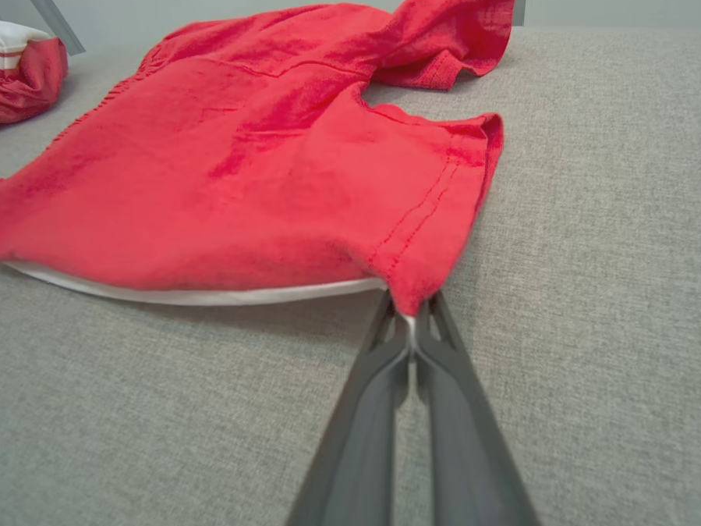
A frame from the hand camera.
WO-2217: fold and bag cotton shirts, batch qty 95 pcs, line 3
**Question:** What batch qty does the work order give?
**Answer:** 95 pcs

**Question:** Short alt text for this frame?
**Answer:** Gripper pinching the edge of a red garment

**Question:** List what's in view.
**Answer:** red garment, gripper jaws, grey fabric-like surface, red and white cloth at top left

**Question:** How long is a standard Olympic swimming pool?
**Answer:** 50 m

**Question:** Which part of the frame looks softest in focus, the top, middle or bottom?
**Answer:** the bottom, nearest the camera

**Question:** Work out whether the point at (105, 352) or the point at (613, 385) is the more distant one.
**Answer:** the point at (105, 352)

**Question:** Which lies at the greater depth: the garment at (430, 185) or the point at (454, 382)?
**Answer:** the garment at (430, 185)

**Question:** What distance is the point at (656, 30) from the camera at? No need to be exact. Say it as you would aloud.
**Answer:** twenty-four centimetres

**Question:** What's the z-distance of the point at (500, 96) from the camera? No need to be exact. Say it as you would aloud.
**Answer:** twenty-one centimetres

